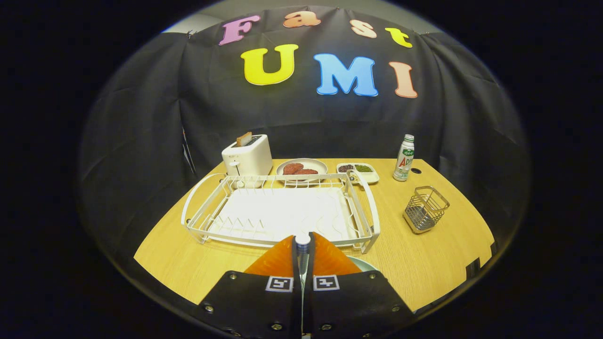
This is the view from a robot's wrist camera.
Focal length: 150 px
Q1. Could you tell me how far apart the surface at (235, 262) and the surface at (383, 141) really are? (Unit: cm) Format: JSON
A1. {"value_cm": 91.1}

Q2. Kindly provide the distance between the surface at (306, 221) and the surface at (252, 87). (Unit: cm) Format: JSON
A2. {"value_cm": 76.9}

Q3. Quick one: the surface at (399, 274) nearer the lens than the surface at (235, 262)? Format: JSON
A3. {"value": true}

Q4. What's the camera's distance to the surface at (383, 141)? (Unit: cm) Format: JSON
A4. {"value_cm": 78.7}

